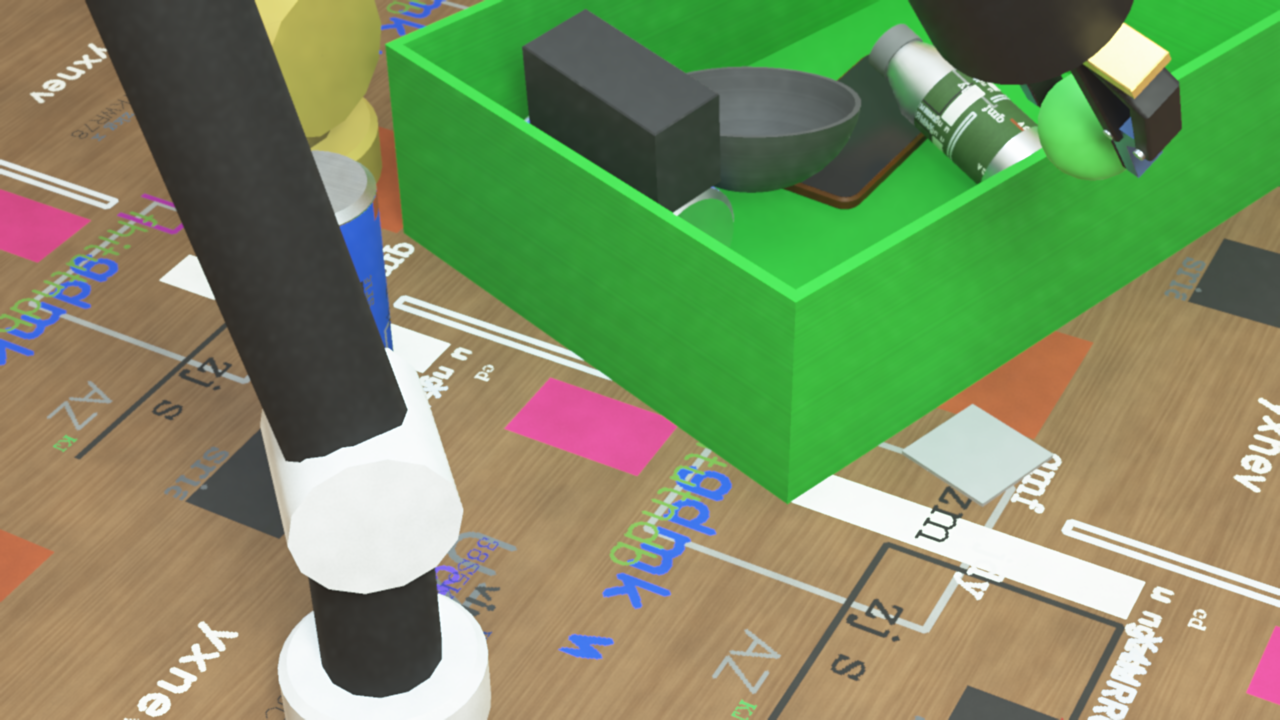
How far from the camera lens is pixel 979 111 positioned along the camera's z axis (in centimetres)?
119.3

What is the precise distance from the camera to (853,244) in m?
1.189

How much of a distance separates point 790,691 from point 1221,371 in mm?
314

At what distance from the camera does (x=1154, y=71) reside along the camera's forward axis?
0.734 metres

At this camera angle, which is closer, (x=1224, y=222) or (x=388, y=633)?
(x=388, y=633)

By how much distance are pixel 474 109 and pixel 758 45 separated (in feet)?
0.961

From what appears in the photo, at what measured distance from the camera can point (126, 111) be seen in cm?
130.9

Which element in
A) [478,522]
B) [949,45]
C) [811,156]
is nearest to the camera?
[949,45]

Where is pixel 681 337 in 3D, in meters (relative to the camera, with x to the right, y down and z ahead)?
(0.020, -0.011, 1.039)

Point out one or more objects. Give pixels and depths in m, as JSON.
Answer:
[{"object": "tile", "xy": [977, 455], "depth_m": 1.054}, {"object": "bottle", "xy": [953, 106], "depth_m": 1.199}]

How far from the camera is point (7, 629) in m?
0.975

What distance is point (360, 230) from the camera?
1.022m

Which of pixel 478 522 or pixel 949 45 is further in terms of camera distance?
pixel 478 522

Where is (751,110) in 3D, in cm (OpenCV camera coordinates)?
(6.2, -13.9, 121.5)

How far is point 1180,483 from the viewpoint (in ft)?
3.414

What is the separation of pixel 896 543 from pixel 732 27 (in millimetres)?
415

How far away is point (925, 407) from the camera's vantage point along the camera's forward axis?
1.078m

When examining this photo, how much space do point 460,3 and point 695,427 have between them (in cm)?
45.2
